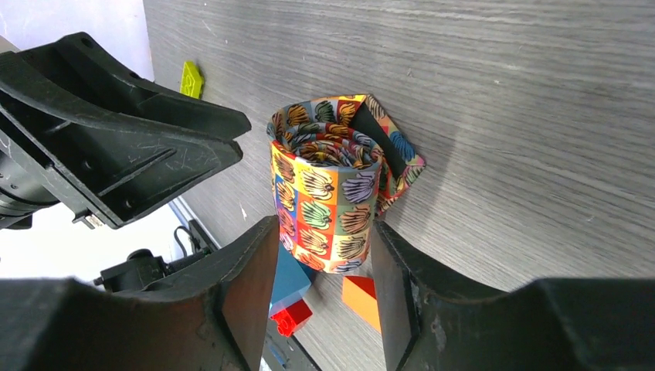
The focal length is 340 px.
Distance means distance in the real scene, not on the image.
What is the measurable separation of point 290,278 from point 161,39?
411mm

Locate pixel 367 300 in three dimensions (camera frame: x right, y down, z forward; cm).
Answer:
(2.6, 7.7, 22.7)

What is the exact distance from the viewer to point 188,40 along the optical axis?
40.0 cm

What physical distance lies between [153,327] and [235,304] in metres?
0.033

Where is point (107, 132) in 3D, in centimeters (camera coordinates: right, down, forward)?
(-11.6, -2.8, 17.4)

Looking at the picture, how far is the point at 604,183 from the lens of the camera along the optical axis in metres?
0.123

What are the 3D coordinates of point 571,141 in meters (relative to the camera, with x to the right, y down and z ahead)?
(0.094, -0.018, 0.128)

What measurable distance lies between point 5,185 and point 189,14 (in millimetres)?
272

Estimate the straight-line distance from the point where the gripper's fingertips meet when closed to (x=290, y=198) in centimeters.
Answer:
3.7

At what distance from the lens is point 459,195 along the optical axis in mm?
171

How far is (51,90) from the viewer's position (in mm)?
161

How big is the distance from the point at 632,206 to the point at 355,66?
0.150m

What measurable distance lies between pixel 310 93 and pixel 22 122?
0.535 ft

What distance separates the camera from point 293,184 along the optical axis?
0.570 ft

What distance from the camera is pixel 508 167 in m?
0.148

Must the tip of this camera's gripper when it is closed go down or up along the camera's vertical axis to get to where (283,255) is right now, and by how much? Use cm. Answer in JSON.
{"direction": "down", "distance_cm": 4.1}

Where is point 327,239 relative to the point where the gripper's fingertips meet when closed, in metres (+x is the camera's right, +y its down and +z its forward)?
(0.002, 0.012, 0.032)

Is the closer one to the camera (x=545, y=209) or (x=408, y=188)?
(x=545, y=209)

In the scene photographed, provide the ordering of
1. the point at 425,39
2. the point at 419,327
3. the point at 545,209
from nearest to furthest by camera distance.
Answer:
the point at 419,327
the point at 545,209
the point at 425,39

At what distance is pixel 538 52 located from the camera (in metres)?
0.129

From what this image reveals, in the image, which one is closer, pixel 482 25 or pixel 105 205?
pixel 482 25

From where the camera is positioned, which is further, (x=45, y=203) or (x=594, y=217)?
(x=45, y=203)

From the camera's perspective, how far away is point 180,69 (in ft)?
1.469

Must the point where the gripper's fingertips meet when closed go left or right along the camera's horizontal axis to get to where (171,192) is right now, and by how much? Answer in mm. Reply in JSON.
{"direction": "left", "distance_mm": 90}

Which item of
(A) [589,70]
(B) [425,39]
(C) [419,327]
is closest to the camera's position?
(C) [419,327]

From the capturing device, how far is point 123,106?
0.692ft

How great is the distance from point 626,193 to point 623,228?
13 mm
